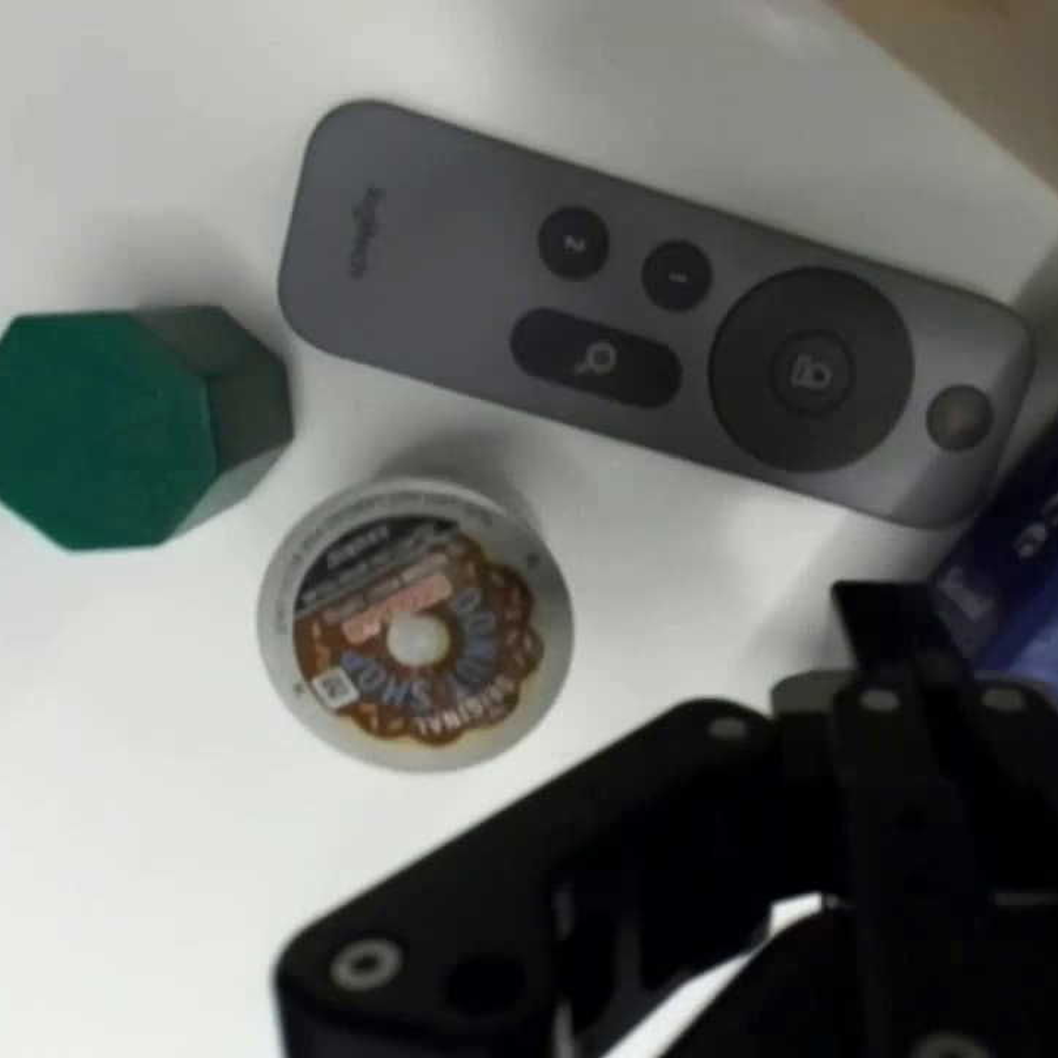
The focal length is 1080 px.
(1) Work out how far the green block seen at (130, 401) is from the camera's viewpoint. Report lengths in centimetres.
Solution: Estimated at 16.7 centimetres.
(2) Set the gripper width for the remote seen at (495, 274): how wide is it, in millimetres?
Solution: The remote seen at (495, 274): about 46 millimetres.
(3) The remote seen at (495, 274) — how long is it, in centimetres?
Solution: Probably 14.1 centimetres.
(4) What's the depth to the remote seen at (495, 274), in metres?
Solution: Roughly 0.201 metres from the viewpoint.
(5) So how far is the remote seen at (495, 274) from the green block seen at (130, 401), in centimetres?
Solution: Looks like 6.7 centimetres.
